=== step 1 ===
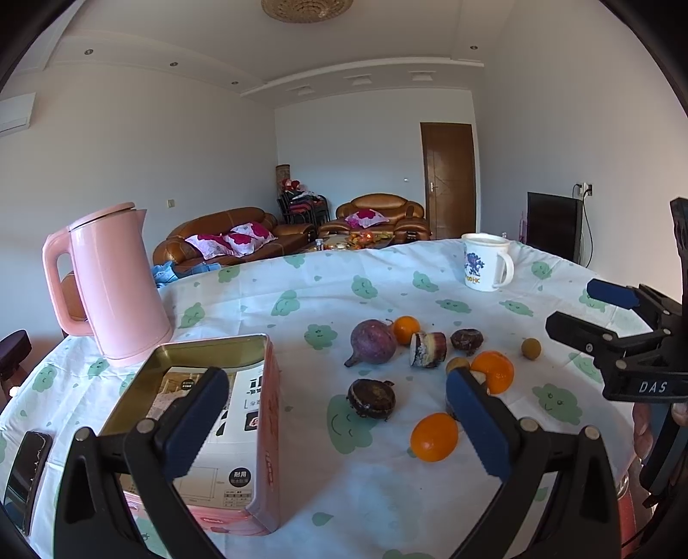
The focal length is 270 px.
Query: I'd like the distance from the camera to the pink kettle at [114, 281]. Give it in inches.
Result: 10.7 in
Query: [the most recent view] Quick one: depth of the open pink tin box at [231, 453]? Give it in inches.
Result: 7.0 in
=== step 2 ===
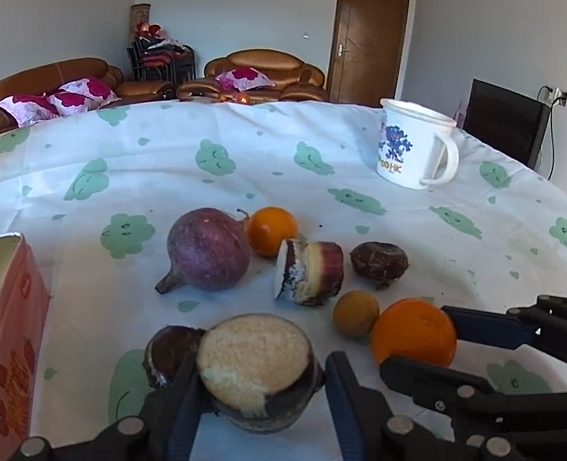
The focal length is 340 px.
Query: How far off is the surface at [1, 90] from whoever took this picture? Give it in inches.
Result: 67.5 in
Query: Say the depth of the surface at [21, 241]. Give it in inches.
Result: 5.9 in
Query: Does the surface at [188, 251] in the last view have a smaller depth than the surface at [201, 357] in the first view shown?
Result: yes
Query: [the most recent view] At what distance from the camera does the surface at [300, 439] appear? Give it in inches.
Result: 5.0 in
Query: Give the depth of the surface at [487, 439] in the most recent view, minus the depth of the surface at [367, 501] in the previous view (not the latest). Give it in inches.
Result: -3.0 in
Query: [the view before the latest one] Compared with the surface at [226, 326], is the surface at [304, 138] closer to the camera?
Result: no
